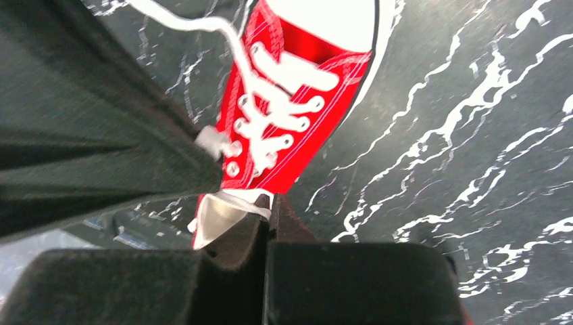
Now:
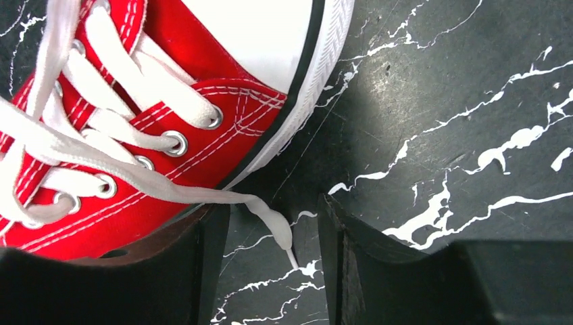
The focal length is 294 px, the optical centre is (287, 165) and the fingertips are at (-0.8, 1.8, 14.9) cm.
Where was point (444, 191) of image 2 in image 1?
[496, 58]
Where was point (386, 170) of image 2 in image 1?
[447, 61]
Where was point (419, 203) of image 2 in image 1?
[480, 74]
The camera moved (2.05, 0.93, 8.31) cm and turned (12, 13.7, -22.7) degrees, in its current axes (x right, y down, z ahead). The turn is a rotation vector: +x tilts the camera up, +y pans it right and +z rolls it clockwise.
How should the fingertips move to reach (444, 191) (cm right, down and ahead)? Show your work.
In image 1: (496, 58)
Lens distortion: small, but the parallax is too slight for a reliable depth
Depth ~ 14.2 cm
Right of the camera = (x - centre x) * depth / focal length = (444 - 287) * 14.2 / 294 = 7.6 cm
Down from the camera = (y - centre y) * depth / focal length = (191 - 165) * 14.2 / 294 = 1.3 cm
From the fingertips = (right, down, depth) - fingertips = (7.6, 1.3, 14.2) - (-0.8, 1.8, 14.9) = (8.4, -0.5, -0.7) cm
Between the fingers? no
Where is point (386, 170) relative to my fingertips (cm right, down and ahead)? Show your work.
In image 1: (447, 61)
Lens distortion: small, but the parallax is too slight for a reliable depth
Depth ~ 14.3 cm
Right of the camera = (x - centre x) * depth / focal length = (386 - 287) * 14.3 / 294 = 4.8 cm
Down from the camera = (y - centre y) * depth / focal length = (170 - 165) * 14.3 / 294 = 0.2 cm
From the fingertips = (right, down, depth) - fingertips = (4.8, 0.2, 14.3) - (-0.8, 1.8, 14.9) = (5.6, -1.6, -0.6) cm
Between the fingers? no
